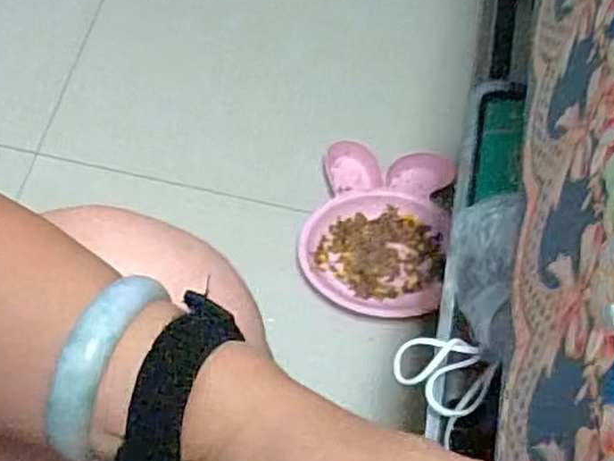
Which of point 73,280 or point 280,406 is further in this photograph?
point 73,280

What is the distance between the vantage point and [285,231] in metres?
0.954

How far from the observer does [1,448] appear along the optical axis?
323 millimetres

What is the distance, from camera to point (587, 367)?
357mm

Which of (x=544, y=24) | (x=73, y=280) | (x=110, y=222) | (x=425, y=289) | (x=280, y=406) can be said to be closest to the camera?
(x=280, y=406)

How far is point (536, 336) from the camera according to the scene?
438mm

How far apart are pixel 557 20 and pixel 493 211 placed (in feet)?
0.557

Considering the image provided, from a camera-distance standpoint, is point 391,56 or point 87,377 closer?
point 87,377

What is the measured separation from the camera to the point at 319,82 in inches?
70.18

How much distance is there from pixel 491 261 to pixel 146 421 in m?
0.436

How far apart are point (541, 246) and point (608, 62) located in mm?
122

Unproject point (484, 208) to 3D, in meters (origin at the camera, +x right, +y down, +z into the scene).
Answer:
(0.161, -0.020, 0.643)

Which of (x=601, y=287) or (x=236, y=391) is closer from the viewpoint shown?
(x=236, y=391)

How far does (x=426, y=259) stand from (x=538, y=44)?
417 millimetres

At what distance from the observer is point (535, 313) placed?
449 mm

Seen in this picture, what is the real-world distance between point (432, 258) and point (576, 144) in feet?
1.688

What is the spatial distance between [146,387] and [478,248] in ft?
1.472

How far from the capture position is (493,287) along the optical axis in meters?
0.609

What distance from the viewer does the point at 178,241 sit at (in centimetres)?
36.6

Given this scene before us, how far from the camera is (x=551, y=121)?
0.508 meters

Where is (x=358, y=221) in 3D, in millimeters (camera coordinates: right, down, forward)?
(69, -13, 958)

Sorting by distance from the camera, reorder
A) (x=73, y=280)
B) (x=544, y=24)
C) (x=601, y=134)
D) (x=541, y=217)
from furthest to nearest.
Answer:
(x=544, y=24)
(x=541, y=217)
(x=601, y=134)
(x=73, y=280)

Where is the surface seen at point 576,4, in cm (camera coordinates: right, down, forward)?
(19.5, -16.3, 51.1)
